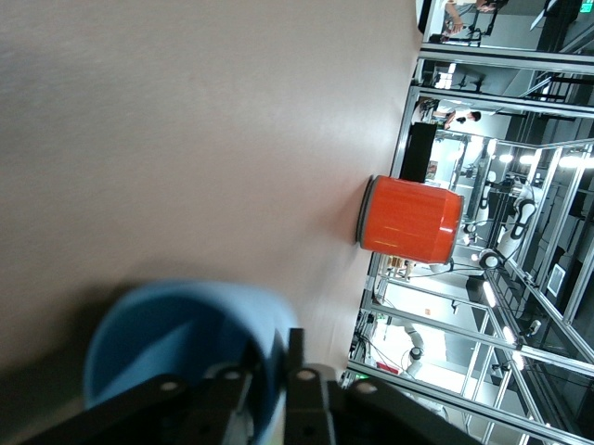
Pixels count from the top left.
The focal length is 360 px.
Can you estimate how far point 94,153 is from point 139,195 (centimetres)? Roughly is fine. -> 3
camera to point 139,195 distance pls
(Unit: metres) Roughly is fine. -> 0.15
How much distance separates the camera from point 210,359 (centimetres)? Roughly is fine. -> 20
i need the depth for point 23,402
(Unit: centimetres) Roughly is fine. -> 12
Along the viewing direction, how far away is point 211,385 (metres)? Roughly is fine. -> 0.11
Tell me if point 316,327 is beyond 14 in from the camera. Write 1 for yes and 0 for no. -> 1
